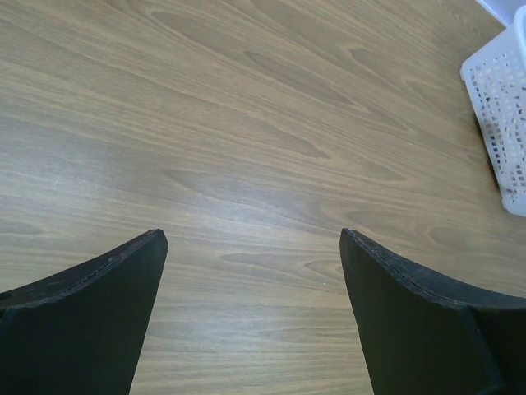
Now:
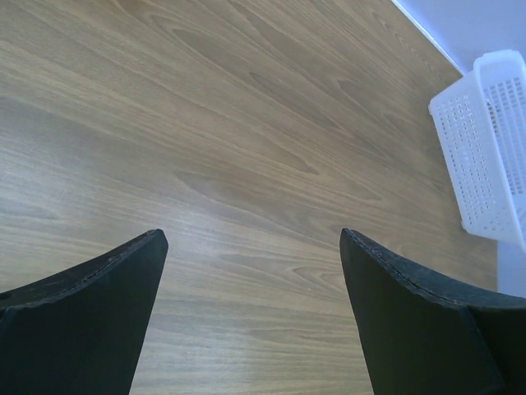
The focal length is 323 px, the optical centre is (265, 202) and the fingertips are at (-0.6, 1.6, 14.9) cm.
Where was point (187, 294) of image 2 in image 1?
[189, 299]
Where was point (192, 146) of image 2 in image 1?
[183, 140]
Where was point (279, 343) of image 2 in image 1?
[292, 343]
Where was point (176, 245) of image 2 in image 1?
[173, 249]
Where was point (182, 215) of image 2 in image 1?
[176, 216]
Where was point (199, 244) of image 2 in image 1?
[198, 246]
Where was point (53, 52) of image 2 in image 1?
[20, 54]
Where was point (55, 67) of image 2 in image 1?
[24, 70]
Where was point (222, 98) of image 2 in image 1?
[214, 84]
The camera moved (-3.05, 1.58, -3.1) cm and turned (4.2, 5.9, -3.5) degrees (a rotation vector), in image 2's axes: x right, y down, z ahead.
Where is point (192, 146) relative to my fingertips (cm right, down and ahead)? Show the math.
Match in image 1: (183, 140)
Lens distortion: small
Corrected for the turn = (183, 140) rotated by (-4.2, -5.9, 3.5) degrees = (151, 157)
Disparity in x = 151 - 192 = -41 px
Pixels from centre = 151 - 265 = -114 px
Depth = (focal length * move right - pixels from centre * move ahead) / disparity = (323 * (-3.05) - (-114) * (-3.1)) / (-41) = (-985.15 - 353.4) / (-41) = -1338.55 / (-41) = 32.6 cm
Right of the camera = (x - centre x) * depth / focal length = (192 - 265) * 32.6 / 323 = -7.4 cm
Down from the camera = (y - centre y) * depth / focal length = (146 - 202) * 32.6 / 323 = -5.7 cm
Offset = (right, down, depth) - fingertips = (-7.4, -5.7, 32.6) - (-0.6, 1.6, 14.9) = (-6.8, -7.3, 17.7) cm
Between the fingers? no
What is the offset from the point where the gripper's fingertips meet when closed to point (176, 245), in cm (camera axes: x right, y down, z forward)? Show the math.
Match in image 1: (173, 249)
Lens distortion: small
Corrected for the turn = (173, 249) rotated by (-4.2, -5.9, 3.5) degrees = (131, 269)
Disparity in x = 131 - 176 = -45 px
Pixels from centre = 131 - 265 = -134 px
Depth = (focal length * move right - pixels from centre * move ahead) / disparity = (323 * (-3.05) - (-134) * (-3.1)) / (-45) = (-985.15 - 415.4) / (-45) = -1400.55 / (-45) = 31.1 cm
Right of the camera = (x - centre x) * depth / focal length = (176 - 265) * 31.1 / 323 = -8.6 cm
Down from the camera = (y - centre y) * depth / focal length = (245 - 202) * 31.1 / 323 = 4.1 cm
Offset = (right, down, depth) - fingertips = (-8.6, 4.1, 31.1) - (-0.6, 1.6, 14.9) = (-8.0, 2.5, 16.2) cm
Between the fingers? no
